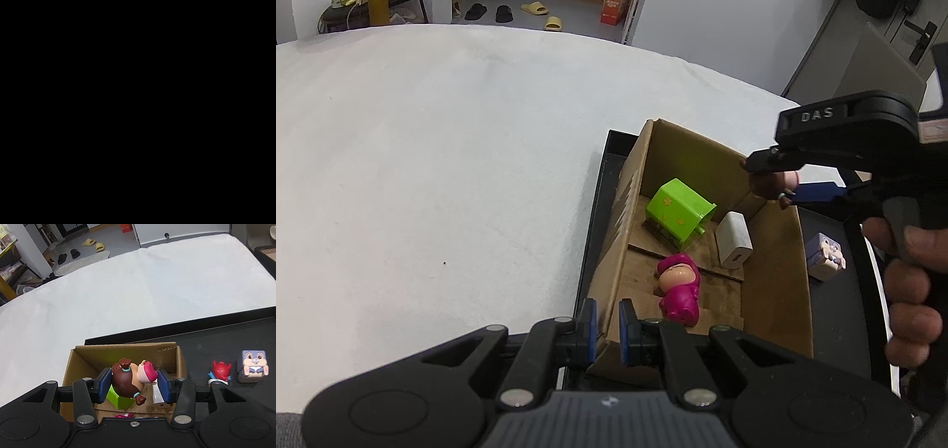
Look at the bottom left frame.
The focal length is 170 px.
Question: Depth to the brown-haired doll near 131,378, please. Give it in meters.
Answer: About 0.126 m

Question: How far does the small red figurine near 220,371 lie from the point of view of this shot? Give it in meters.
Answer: About 0.224 m

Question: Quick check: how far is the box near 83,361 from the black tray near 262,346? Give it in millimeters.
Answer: About 312 mm

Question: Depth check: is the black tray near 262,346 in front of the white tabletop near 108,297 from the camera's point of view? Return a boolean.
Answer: True

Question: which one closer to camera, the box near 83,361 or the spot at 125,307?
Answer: The box near 83,361

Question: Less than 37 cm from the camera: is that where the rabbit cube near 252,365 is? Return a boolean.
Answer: True

